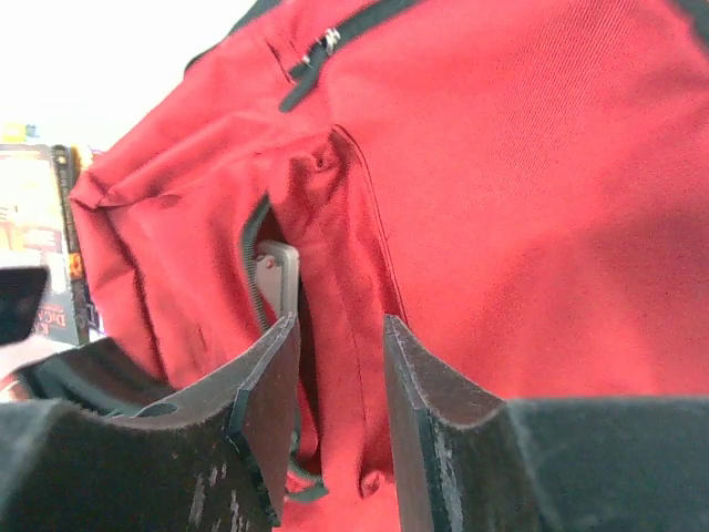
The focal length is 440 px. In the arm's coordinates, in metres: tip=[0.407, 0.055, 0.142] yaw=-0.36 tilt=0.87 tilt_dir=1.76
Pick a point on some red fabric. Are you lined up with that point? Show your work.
Red fabric: at (489, 174)
Spot straight below the gripper: (449, 278)
Offset right in the picture ≈ 0.020 m
Offset up in the picture ≈ 0.054 m
Picture right, in the arm's axes = (cos(yaw), sin(yaw)) = (cos(-0.36), sin(-0.36)) = (0.936, -0.352)
Picture up, in the arm's axes = (-sin(yaw), cos(yaw)) = (0.352, 0.936)
Move = offset right × picture right + offset up × picture up = 0.020 × (0.936, -0.352) + 0.054 × (0.352, 0.936) = (0.038, 0.044) m
Goal = tip + move = (0.407, 0.055) + (0.038, 0.044) = (0.445, 0.099) m
Distance to move = √(0.038² + 0.044²) = 0.058 m
Lined up (within 0.02 m)? 0.058 ≥ 0.02, so no
